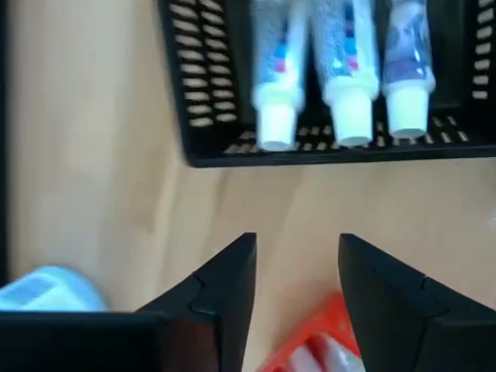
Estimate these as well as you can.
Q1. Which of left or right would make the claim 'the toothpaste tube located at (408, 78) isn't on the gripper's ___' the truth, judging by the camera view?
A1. left

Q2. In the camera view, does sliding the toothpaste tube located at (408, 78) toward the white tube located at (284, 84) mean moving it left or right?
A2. left

